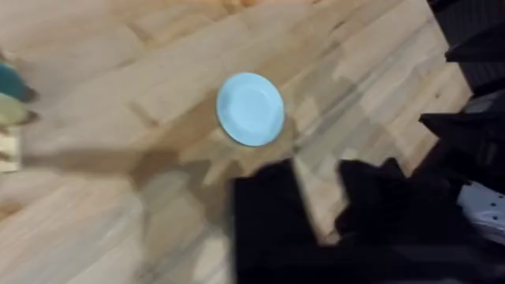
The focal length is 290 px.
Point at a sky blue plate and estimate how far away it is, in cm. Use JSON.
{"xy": [249, 99], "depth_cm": 43.9}
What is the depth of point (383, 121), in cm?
58.8
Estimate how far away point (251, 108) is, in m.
0.439
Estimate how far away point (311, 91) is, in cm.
50.8
